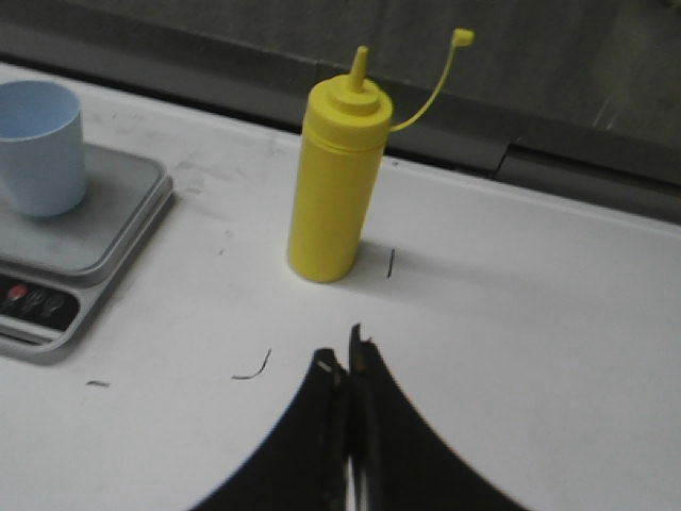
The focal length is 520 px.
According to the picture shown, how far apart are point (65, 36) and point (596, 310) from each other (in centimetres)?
62.1

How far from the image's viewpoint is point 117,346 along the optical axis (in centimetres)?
39.4

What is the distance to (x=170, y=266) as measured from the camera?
1.493 ft

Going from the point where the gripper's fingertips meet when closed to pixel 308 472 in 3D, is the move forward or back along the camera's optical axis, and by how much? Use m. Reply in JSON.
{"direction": "back", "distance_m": 0.048}

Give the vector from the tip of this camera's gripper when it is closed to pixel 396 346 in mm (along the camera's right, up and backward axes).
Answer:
(46, -54, -317)

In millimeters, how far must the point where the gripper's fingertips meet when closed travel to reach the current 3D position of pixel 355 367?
18

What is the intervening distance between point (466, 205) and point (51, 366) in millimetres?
421

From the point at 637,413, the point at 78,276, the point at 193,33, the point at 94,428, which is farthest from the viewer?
the point at 193,33

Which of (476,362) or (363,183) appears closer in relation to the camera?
(363,183)

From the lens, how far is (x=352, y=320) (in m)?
0.445

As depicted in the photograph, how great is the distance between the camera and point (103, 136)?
56.0cm

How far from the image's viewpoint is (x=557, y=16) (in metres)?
0.752

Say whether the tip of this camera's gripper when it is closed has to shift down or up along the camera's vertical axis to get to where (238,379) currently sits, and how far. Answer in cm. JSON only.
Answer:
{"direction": "down", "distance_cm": 7.0}

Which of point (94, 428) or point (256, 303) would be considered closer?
point (94, 428)

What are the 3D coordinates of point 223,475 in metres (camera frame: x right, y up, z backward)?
(-0.073, -0.150, -0.342)

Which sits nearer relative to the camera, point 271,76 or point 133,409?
point 133,409

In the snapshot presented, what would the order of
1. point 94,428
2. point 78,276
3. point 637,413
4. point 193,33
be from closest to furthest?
point 94,428
point 78,276
point 637,413
point 193,33

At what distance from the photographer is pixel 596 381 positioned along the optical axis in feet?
1.445

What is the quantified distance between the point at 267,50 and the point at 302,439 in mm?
531

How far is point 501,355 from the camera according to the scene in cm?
44.4

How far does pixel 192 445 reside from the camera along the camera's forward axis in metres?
0.352

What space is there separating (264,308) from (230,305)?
0.028 metres

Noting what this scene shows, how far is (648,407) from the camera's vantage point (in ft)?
1.412

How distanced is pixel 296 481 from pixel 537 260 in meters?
0.512

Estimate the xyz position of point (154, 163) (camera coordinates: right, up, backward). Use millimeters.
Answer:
(-170, 74, -489)

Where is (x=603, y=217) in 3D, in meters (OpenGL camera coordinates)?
(0.303, 0.029, -0.601)

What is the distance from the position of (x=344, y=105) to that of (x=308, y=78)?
22.3cm
